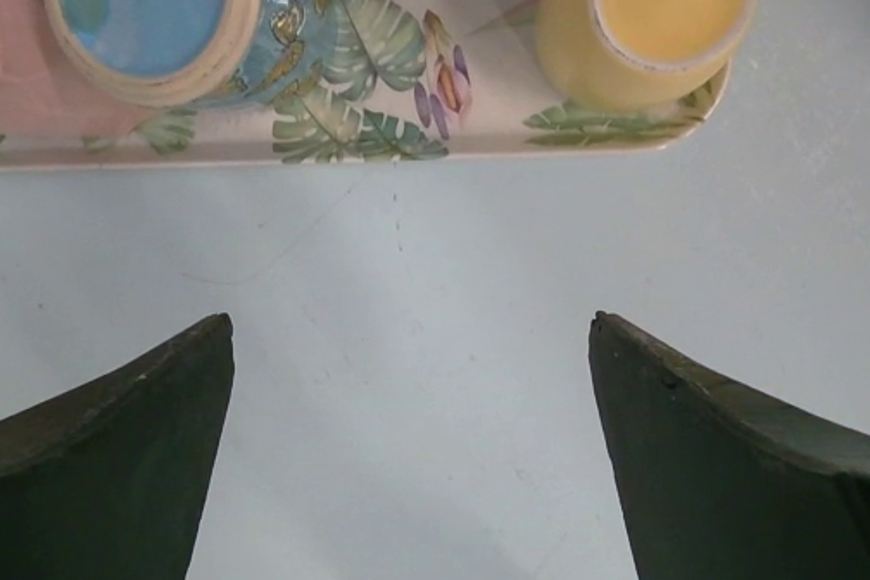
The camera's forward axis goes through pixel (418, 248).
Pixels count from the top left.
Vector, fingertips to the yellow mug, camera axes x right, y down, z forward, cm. 8.1, -10.2, 8.2
